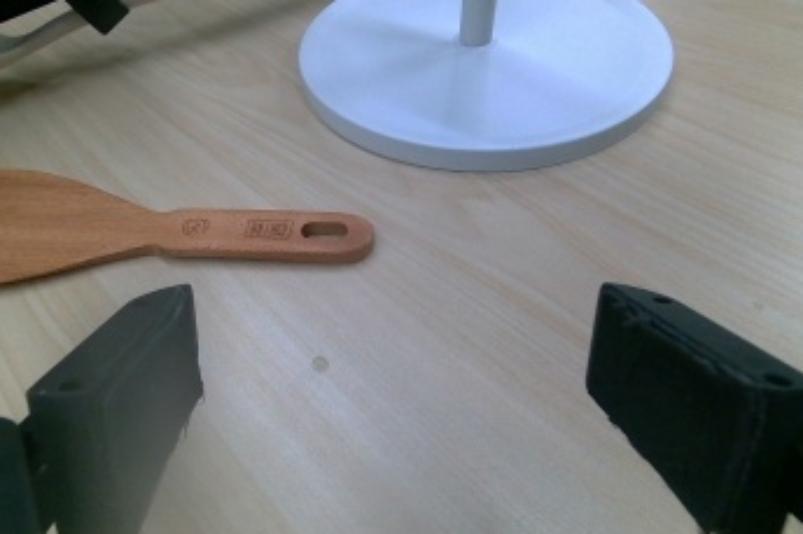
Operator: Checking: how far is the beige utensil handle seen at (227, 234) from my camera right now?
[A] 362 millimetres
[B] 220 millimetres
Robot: B
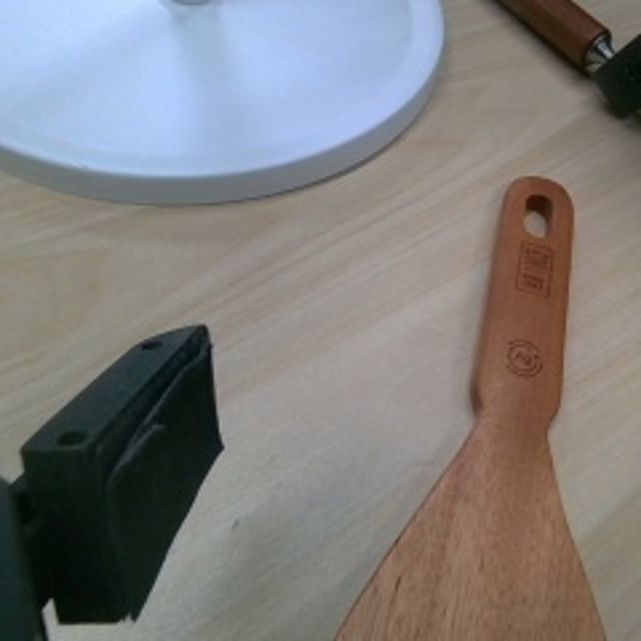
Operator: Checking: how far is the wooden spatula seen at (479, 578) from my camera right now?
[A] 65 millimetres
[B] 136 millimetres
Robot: B
